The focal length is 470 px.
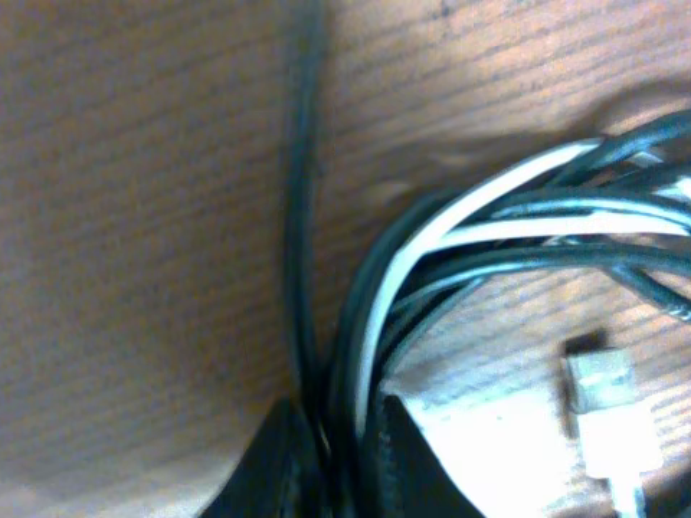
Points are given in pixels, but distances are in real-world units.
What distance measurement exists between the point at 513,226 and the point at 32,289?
9.0 cm

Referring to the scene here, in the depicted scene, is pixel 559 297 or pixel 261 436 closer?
pixel 261 436

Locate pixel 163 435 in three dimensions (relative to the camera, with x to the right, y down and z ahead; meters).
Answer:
(-0.037, 0.036, 0.095)

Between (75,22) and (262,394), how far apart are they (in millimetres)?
78

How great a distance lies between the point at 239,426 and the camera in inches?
3.80

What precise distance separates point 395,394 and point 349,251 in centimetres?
2.9

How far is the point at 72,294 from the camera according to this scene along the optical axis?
0.288 feet

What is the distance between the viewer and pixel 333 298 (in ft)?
0.301

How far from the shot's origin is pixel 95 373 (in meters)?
0.091

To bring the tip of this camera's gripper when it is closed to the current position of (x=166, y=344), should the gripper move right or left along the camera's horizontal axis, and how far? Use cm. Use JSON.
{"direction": "left", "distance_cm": 3.3}

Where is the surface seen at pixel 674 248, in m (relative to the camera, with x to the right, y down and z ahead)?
(0.068, -0.002, 0.097)

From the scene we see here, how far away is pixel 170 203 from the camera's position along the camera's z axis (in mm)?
88

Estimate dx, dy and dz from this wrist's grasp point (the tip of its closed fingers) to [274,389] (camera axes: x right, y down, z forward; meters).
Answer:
(-0.012, -0.007, 0.001)

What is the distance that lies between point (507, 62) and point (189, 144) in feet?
0.208

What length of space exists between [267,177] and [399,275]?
0.031 metres

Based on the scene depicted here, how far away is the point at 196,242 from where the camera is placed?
8.9 centimetres

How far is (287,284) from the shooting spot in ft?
0.303

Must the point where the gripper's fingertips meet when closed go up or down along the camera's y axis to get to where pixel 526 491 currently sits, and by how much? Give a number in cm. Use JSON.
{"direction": "down", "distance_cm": 1.8}

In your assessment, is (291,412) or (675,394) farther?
(675,394)

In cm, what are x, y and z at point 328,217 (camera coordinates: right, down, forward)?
(-0.3, -0.8, 9.2)

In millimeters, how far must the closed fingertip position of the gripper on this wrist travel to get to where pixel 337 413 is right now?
9

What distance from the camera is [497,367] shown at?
0.325ft

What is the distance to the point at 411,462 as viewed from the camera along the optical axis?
2.56 inches

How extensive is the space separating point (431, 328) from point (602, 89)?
0.060 m
